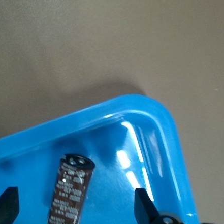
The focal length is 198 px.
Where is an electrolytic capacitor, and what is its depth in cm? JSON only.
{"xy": [70, 194], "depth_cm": 15.2}
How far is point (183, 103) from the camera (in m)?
0.176
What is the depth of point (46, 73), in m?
0.161
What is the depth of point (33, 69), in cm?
15.9
